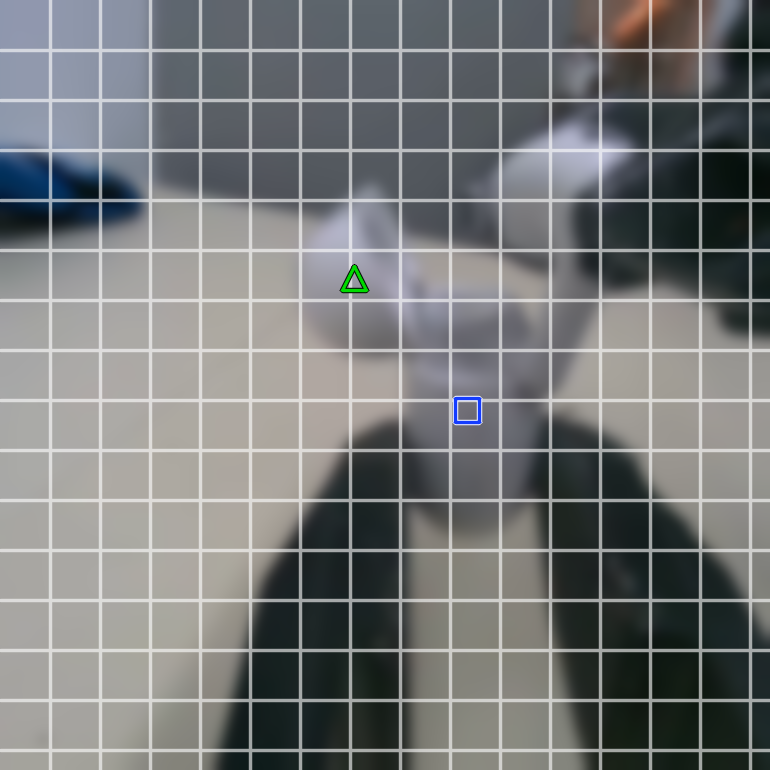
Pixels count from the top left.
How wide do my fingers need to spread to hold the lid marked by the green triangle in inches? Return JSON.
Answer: {"estimate_in": 0.7}
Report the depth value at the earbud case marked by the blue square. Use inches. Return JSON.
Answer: {"estimate_in": 3.2}
